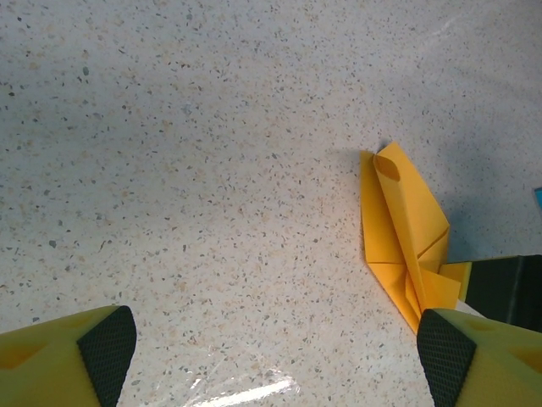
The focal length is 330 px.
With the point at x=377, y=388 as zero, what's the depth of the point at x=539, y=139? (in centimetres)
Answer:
Taking the point at x=377, y=388 as the reference, the point at x=539, y=139 is farther away by 19.8 centimetres.
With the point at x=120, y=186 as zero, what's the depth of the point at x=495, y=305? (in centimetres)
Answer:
Taking the point at x=120, y=186 as the reference, the point at x=495, y=305 is farther away by 5.9 centimetres.
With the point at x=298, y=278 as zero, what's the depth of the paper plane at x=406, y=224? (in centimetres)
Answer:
Taking the point at x=298, y=278 as the reference, the paper plane at x=406, y=224 is farther away by 3.9 centimetres.
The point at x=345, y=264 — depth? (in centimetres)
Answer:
The point at x=345, y=264 has a depth from the camera of 27.5 centimetres.
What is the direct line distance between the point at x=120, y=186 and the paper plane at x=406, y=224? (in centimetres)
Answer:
The segment joining the point at x=120, y=186 and the paper plane at x=406, y=224 has a length of 23.2 centimetres.
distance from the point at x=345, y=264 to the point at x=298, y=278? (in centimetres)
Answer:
From the point at x=345, y=264 to the point at x=298, y=278 it is 4.8 centimetres.
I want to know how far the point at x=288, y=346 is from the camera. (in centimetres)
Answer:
The range from the camera to the point at x=288, y=346 is 24.0 centimetres.
